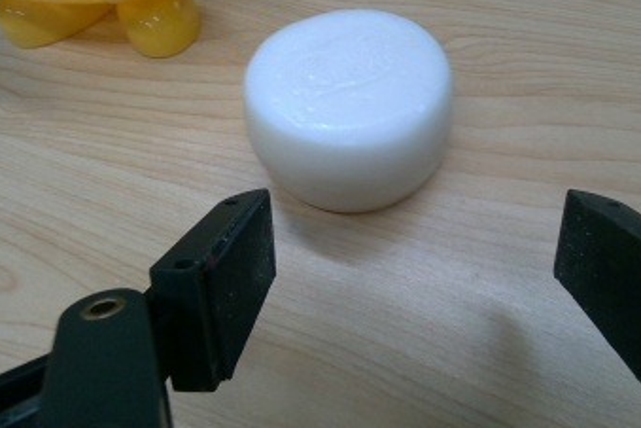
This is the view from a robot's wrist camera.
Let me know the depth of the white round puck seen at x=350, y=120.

11.2 centimeters from the camera.

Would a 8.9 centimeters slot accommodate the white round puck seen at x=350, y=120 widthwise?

Yes.

